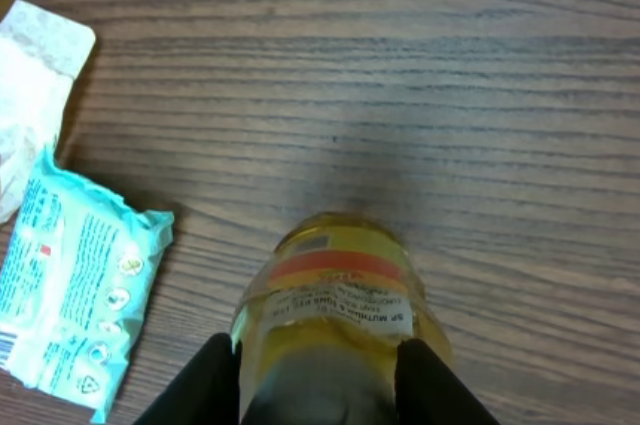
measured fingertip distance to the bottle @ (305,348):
0.6 centimeters
